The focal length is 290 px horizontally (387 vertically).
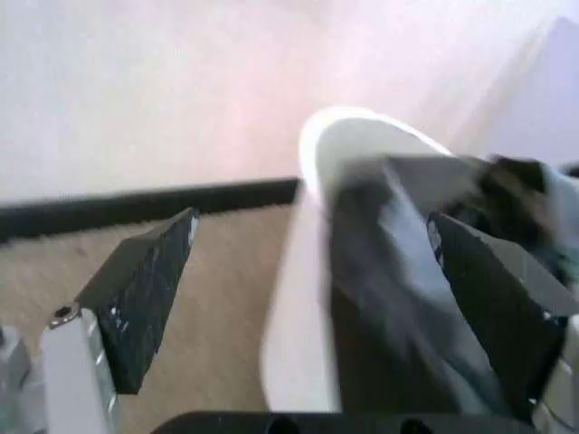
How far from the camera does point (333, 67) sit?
531mm

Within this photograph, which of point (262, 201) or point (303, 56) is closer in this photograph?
point (303, 56)

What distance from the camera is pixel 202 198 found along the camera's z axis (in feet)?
1.800

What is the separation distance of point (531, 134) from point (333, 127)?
803mm

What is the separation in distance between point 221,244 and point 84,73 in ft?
0.926

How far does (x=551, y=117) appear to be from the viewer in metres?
0.774

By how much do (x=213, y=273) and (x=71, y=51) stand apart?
0.984ft

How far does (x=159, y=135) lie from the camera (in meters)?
0.447

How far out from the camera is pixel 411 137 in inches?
15.04

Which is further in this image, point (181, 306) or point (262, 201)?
point (262, 201)

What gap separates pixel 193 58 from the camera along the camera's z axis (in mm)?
410

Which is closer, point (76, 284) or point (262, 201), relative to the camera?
point (76, 284)

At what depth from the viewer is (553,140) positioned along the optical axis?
773 millimetres

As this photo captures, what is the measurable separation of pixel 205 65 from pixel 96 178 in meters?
0.209

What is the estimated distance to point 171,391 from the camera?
377 mm

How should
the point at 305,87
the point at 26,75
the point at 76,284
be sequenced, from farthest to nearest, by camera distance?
the point at 305,87 → the point at 76,284 → the point at 26,75

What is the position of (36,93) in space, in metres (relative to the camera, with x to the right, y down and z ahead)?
(-0.300, -0.113, 0.347)

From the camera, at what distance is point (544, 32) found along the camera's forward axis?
2.527 ft

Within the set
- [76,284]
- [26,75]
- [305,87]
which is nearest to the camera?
[26,75]

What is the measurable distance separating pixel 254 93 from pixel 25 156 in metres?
0.321

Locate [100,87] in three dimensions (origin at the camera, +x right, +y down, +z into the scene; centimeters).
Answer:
(-24.1, -12.8, 37.5)

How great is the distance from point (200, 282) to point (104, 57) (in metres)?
0.274

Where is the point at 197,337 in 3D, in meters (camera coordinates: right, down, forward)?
(-0.132, 0.131, 0.430)
